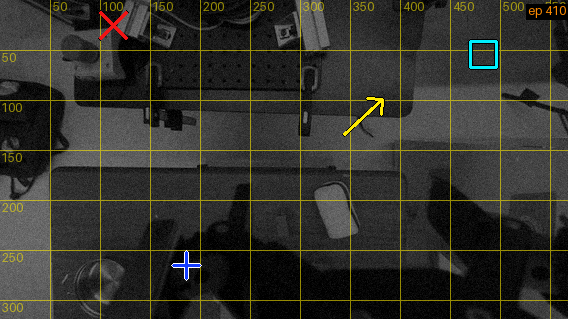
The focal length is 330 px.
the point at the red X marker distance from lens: 55.7 cm.
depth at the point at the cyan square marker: 116.6 cm.
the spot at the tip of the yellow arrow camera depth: 54.2 cm.
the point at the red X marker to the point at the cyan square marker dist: 118.2 cm.
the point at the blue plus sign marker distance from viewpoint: 10.9 cm.
